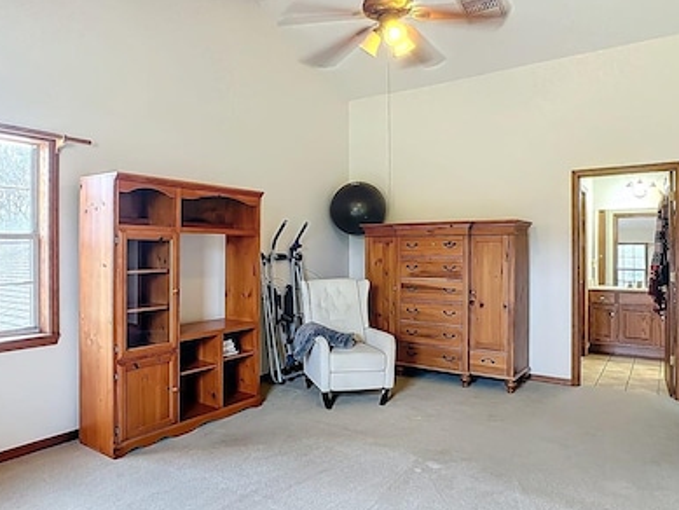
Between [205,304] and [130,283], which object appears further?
[205,304]

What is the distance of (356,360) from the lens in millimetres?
4569

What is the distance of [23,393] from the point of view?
3.32 m

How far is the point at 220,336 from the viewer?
4225 mm

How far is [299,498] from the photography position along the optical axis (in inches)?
114

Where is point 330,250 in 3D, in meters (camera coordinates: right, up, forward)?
(-0.12, 0.06, 6.27)

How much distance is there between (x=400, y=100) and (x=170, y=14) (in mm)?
2946

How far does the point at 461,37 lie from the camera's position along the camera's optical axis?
5.26m

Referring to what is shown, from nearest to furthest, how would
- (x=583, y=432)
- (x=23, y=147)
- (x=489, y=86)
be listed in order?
(x=23, y=147) → (x=583, y=432) → (x=489, y=86)

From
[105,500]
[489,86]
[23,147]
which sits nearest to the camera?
[105,500]

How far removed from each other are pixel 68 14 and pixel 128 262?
1.74 meters

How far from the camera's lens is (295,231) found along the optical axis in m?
5.75

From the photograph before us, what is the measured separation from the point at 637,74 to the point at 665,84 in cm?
25

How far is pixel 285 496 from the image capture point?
2921 mm

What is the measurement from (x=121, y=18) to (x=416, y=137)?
136 inches

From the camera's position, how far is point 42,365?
3.42 meters

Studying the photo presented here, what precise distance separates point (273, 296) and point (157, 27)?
263 centimetres

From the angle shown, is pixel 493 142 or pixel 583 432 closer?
pixel 583 432

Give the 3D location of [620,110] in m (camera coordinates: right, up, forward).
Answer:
(2.59, 1.35, 5.20)

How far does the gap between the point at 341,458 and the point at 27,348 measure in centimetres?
214

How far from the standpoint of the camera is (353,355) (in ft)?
15.0

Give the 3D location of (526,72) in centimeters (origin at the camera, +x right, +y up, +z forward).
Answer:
(187, 186, 557)

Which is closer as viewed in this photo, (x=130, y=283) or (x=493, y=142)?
(x=130, y=283)
